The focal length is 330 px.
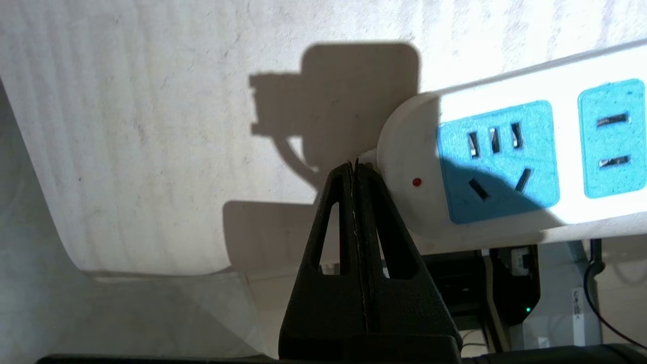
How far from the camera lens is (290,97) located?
5.12 inches

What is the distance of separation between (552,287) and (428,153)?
67.7 centimetres

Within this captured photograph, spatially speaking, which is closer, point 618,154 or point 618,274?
point 618,154

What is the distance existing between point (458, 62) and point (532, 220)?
0.208 ft

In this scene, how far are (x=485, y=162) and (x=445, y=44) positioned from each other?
4.4 centimetres

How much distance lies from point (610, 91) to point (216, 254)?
165 millimetres

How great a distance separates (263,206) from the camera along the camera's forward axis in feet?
0.478

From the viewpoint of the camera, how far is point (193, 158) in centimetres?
14.3

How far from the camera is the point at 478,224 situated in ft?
0.400

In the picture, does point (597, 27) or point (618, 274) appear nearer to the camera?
point (597, 27)

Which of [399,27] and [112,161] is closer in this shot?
[399,27]

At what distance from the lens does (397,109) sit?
125 mm

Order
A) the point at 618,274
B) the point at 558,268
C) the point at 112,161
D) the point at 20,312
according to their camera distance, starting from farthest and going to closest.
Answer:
the point at 20,312 > the point at 618,274 > the point at 558,268 > the point at 112,161

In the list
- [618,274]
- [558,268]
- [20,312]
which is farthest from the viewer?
[20,312]

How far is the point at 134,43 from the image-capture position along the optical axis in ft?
0.435

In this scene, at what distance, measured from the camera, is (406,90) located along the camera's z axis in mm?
124

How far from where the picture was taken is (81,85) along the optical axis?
14.0 cm

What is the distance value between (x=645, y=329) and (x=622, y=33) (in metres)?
1.100

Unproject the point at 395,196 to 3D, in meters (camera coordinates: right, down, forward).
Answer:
(0.027, 0.004, 0.123)

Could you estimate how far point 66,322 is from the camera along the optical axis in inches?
40.19

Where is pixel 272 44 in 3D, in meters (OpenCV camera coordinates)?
(-0.019, -0.054, 0.125)

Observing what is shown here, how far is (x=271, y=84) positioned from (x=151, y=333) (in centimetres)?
112.0

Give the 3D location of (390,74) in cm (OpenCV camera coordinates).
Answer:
(2.5, -4.2, 12.3)
